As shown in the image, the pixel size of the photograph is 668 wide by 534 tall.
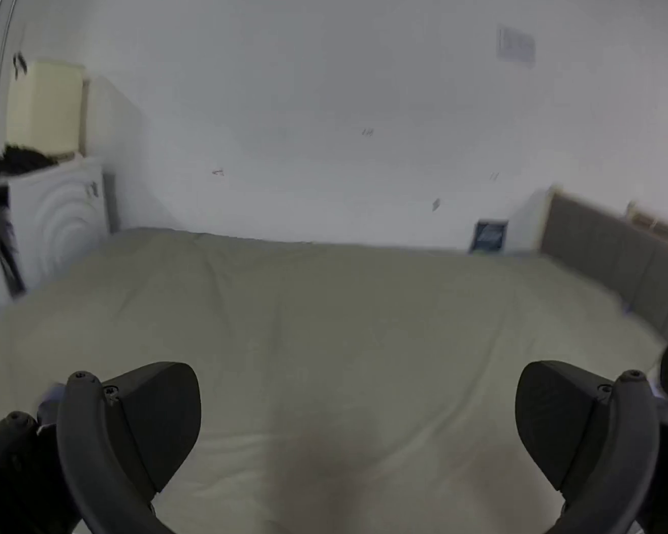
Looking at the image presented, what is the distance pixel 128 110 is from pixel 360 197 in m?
1.212

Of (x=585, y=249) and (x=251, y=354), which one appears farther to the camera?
(x=585, y=249)

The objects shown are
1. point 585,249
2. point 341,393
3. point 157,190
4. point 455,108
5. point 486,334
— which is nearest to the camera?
point 341,393

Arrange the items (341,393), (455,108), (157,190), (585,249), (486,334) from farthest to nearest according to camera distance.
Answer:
(157,190)
(455,108)
(585,249)
(486,334)
(341,393)

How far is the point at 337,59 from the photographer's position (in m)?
0.969

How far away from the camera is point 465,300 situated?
0.900m

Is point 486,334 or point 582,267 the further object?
point 582,267

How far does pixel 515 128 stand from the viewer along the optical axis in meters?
1.064

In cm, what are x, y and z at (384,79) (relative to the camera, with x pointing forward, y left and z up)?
(100.3, -19.8, 76.7)

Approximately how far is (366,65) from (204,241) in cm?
98.2

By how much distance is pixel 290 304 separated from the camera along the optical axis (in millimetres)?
782

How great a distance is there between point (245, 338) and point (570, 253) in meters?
1.248

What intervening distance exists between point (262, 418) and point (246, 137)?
105.7 cm

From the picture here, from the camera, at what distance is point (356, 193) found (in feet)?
3.920

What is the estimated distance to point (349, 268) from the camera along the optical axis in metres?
1.057

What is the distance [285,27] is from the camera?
0.907 m

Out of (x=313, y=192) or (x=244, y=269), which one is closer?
(x=244, y=269)

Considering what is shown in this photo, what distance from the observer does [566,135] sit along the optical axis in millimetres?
1047

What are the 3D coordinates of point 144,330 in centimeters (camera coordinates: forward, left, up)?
(56.9, 43.4, -15.7)

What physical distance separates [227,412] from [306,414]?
0.134m

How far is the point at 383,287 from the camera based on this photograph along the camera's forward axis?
945 millimetres

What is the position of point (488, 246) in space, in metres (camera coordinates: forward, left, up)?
(1.306, -0.771, 0.084)

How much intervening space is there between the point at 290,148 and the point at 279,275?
1.807ft
